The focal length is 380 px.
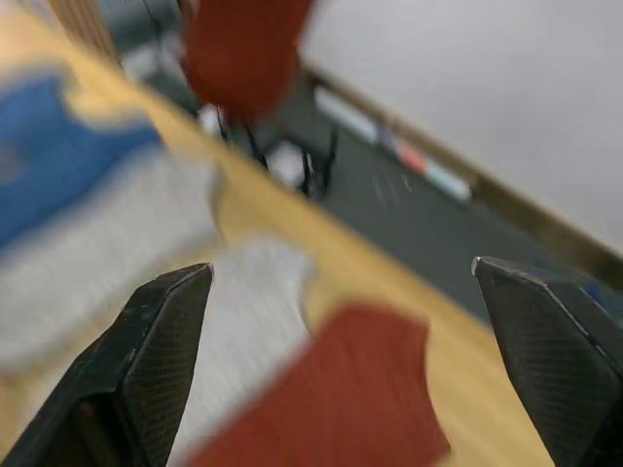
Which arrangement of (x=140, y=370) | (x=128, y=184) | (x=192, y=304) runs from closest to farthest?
(x=140, y=370) → (x=192, y=304) → (x=128, y=184)

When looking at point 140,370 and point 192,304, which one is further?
point 192,304

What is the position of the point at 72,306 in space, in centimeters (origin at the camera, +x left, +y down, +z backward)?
(14.7, 4.6, -23.0)

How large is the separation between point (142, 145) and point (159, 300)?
0.269 metres

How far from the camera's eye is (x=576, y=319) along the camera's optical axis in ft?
0.212

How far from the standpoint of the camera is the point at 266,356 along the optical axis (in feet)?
0.722

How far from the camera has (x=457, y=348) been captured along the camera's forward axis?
21.7cm

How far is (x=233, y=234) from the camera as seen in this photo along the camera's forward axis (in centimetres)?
26.6

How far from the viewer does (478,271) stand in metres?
0.101

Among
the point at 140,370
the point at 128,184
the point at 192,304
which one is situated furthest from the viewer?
the point at 128,184

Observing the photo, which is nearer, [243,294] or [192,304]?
[192,304]

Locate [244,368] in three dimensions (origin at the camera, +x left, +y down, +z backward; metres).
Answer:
(0.039, 0.078, -0.216)

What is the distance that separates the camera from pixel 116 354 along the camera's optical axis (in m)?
0.061

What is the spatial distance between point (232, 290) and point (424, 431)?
0.136m

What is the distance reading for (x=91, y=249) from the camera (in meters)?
0.252

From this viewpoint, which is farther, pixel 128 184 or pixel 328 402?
pixel 128 184

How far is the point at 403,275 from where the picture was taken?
0.808ft

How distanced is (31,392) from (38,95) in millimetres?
271

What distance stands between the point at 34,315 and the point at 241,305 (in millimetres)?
125

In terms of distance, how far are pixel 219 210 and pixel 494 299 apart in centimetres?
21.7

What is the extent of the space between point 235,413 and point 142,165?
196 millimetres

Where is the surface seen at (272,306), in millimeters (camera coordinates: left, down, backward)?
(25, 47, -235)

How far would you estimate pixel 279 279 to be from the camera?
0.801 feet
